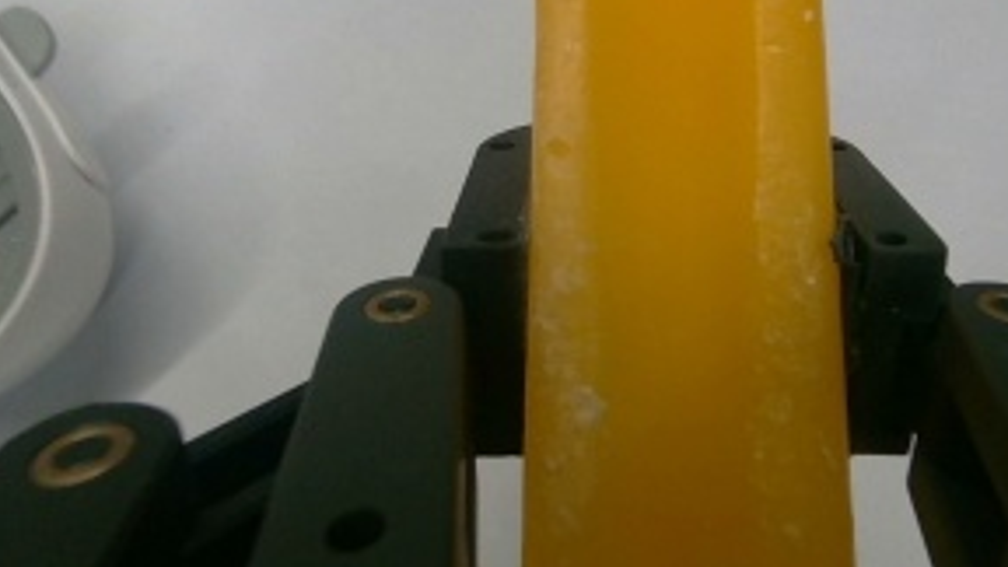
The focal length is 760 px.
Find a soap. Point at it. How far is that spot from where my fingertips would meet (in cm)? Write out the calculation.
Where the fingertips would meet: pixel (646, 174), depth: about 10.8 cm
Soap: pixel (687, 442), depth: about 7.5 cm
Forward = object depth - fingertip depth = 7.5 - 10.8 = -3.3 cm
Right of the fingertips: about 0.3 cm
Down from the fingertips: about 2.8 cm
Distance = sqrt(forward^2 + right^2 + down^2) = sqrt((-3.3)^2 + 0.3^2 + 2.8^2) = 4.3 cm
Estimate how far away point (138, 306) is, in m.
0.21
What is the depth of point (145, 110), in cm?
22.3
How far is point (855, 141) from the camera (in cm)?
22.9
